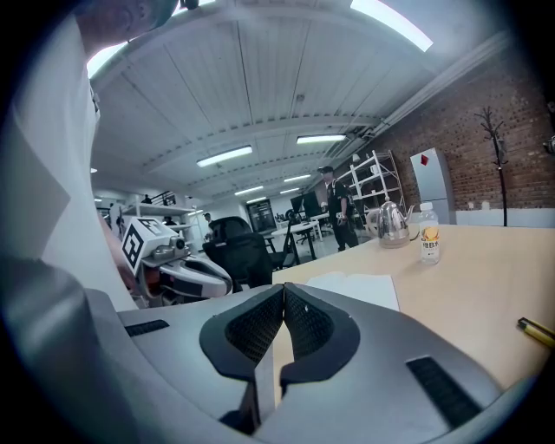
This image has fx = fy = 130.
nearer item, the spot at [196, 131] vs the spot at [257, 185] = The spot at [196, 131]
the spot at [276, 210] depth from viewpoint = 4.53 metres
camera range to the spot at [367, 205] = 3.57 metres
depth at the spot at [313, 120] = 2.30 metres
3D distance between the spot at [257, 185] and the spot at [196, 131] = 2.75 metres
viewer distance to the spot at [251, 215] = 4.31 metres
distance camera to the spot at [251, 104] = 1.68 metres
